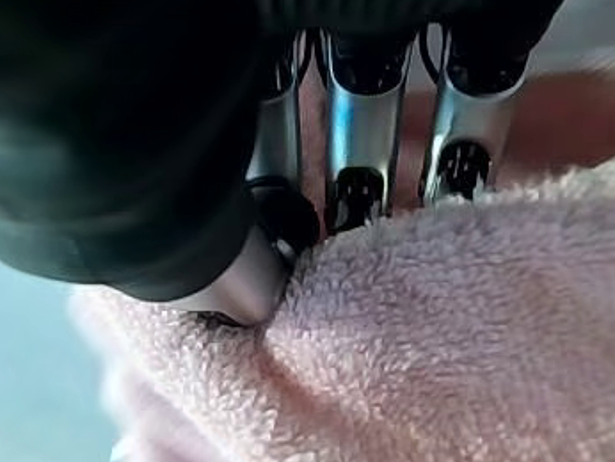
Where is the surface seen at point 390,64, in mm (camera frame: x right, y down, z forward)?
(16, -33, 119)

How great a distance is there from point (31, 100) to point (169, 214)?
0.022 m

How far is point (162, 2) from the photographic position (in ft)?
0.207

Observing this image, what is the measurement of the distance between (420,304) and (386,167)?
0.033 m

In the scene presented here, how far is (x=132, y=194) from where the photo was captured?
6.6cm

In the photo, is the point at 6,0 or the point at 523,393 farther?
the point at 523,393

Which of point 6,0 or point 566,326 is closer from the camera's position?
point 6,0

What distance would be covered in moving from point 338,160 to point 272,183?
0.015 m

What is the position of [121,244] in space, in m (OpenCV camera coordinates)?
(-0.024, 0.002, 0.072)

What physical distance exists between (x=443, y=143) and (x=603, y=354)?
56 millimetres

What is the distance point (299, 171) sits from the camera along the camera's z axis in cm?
12.4

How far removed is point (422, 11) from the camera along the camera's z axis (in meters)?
0.092

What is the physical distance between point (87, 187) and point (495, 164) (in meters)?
0.087

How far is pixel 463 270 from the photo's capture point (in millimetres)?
106

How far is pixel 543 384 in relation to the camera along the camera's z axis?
0.363 ft

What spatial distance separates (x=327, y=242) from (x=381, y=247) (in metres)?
0.011

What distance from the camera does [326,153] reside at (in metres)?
0.127

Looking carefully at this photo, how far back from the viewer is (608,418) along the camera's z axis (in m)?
0.112

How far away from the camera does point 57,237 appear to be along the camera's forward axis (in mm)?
68

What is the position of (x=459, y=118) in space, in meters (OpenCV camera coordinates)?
(0.031, -0.022, 0.119)
